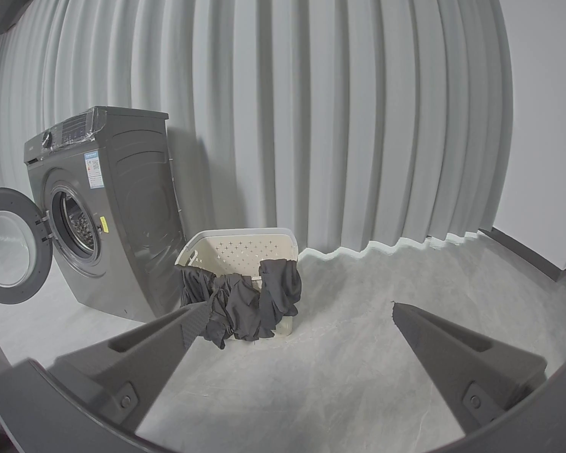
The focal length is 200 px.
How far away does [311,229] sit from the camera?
1158mm

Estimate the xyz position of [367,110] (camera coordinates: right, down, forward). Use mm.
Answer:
(422, -579, 835)

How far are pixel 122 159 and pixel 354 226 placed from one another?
3.739ft

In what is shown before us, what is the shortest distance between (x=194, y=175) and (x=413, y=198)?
4.312 feet

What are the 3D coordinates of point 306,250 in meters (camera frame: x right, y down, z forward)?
(0.149, 0.153, 1.229)

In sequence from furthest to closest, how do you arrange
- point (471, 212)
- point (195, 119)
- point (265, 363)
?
point (471, 212) > point (195, 119) > point (265, 363)

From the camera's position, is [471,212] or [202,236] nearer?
[202,236]

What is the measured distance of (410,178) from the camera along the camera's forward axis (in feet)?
3.248

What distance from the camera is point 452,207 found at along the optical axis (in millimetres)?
1035

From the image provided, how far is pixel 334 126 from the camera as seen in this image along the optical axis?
2.858 ft

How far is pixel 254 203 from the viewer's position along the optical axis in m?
1.065

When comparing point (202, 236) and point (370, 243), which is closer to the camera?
point (202, 236)

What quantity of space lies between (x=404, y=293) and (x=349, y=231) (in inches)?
18.32

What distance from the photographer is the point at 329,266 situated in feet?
3.605

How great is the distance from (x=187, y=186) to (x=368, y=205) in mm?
1009

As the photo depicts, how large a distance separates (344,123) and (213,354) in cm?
116.9

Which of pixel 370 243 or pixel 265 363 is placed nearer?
pixel 265 363

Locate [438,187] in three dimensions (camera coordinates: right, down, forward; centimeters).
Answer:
(97.9, -22.8, 101.2)

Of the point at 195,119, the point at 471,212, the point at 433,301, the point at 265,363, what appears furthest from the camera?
the point at 471,212

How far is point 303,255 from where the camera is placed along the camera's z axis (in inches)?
48.04

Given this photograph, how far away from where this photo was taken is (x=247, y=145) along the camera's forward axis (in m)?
0.945

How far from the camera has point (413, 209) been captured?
1.106 m

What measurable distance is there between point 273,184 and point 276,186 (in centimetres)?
2.1
